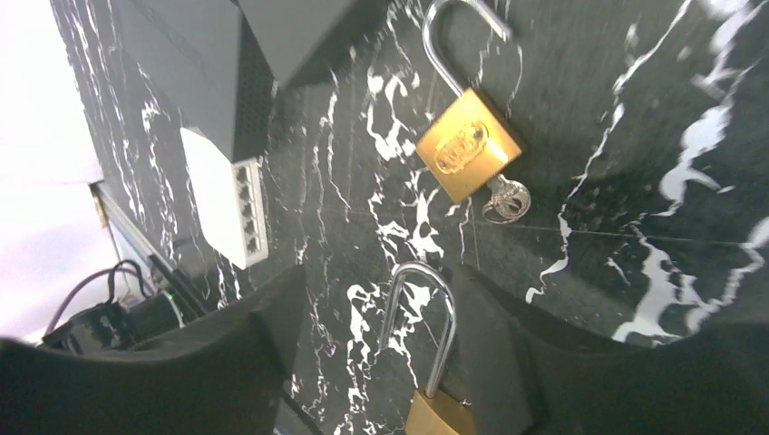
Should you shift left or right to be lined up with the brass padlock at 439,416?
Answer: right
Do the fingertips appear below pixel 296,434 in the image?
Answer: no
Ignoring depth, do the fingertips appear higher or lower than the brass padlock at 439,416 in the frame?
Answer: higher
